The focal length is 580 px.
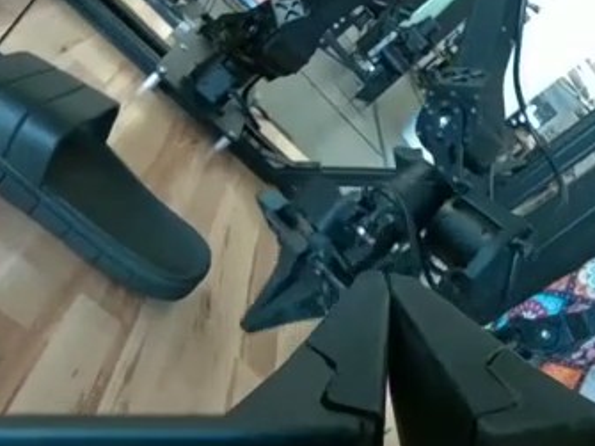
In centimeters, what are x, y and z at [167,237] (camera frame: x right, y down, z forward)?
(-9.9, 1.1, 45.8)

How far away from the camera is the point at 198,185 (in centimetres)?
63.0

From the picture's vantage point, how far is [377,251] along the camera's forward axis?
433mm

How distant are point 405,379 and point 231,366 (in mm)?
376

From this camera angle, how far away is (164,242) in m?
0.45

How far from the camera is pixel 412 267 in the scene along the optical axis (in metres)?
0.44

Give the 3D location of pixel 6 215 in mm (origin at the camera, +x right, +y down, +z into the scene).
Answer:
(-180, -5, 371)

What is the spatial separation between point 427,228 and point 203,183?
285mm

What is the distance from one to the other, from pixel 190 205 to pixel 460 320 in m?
0.53

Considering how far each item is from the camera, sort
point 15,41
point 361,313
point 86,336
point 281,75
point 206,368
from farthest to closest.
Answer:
point 281,75 → point 15,41 → point 206,368 → point 86,336 → point 361,313

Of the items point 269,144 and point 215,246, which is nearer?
point 215,246

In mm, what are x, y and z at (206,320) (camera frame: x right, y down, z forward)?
(-70, 76, 461)

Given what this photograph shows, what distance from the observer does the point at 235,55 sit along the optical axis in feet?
2.36

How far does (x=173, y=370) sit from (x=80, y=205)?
0.13 metres

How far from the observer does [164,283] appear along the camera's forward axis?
0.42m

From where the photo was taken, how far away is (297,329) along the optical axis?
0.56m

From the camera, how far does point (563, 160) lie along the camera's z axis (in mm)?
689

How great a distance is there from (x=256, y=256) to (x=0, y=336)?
313 millimetres

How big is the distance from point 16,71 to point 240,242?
0.897 ft

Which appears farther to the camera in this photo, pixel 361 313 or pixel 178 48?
pixel 178 48

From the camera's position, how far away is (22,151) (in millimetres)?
378

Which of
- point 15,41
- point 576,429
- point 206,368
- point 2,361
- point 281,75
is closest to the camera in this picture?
point 576,429

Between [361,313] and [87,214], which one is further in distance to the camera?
[87,214]
